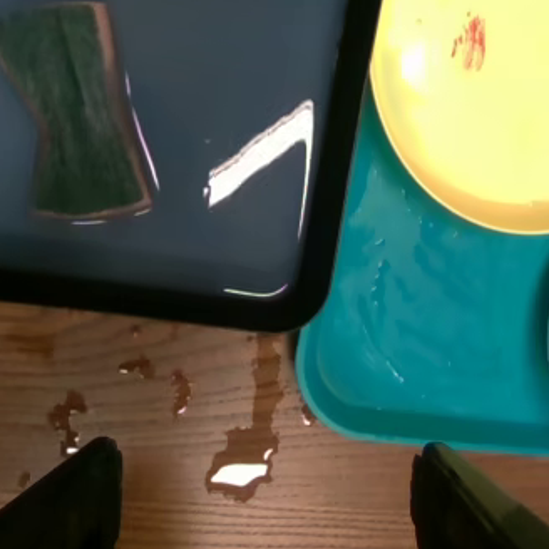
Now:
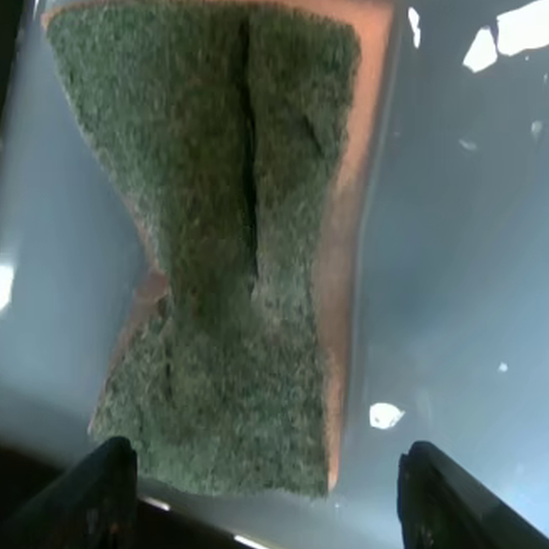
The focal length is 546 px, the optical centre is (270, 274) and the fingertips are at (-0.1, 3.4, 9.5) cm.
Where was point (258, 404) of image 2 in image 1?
[101, 160]
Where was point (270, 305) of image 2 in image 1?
[95, 118]
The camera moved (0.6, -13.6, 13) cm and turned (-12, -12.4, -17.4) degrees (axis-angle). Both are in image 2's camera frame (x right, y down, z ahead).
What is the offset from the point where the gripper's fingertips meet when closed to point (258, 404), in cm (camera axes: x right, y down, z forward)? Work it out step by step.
Match in image 1: (101, 160)
Lens distortion: small
Corrected for the turn = (101, 160) rotated by (12, 12.4, 17.4) degrees = (276, 11)
Parallax in y = 11 − 404 = -393 px
Pixels from centre = 11 − 274 = -263 px
Depth = (focal length × move down − pixels from centre × move ahead) / parallax = (546 × (-13.6) − (-263) × 13) / (-393) = (-7425.6 − (-3419)) / (-393) = -4006.6 / (-393) = 10.2 cm
Right of the camera = (x − centre x) × depth / focal length = (258 − 270) × 10.2 / 546 = -0.2 cm
Down from the camera = (y − centre y) × depth / focal length = (404 − 274) × 10.2 / 546 = 2.4 cm
From the fingertips = (right, down, depth) − fingertips = (-0.2, 2.4, 10.2) − (-0.1, 3.4, 9.5) = (-0.1, -1.0, 0.7) cm
Is that point where the fingertips would close? maybe
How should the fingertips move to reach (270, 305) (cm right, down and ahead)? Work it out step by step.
Match in image 1: (95, 118)
Lens distortion: small
Corrected for the turn = (95, 118) rotated by (12, 12.4, 17.4) degrees = (282, -37)
Parallax in y = -37 − 305 = -342 px
Pixels from centre = -37 − 274 = -311 px
Depth = (focal length × move down − pixels from centre × move ahead) / parallax = (546 × (-13.6) − (-311) × 13) / (-342) = (-7425.6 − (-4043)) / (-342) = -3382.6 / (-342) = 9.9 cm
Right of the camera = (x − centre x) × depth / focal length = (270 − 270) × 9.9 / 546 = 0.0 cm
Down from the camera = (y − centre y) × depth / focal length = (305 − 274) × 9.9 / 546 = 0.6 cm
From the fingertips = (right, down, depth) − fingertips = (0.0, 0.6, 9.9) − (-0.1, 3.4, 9.5) = (0.1, -2.8, 0.4) cm
Is that point where the fingertips would close? no
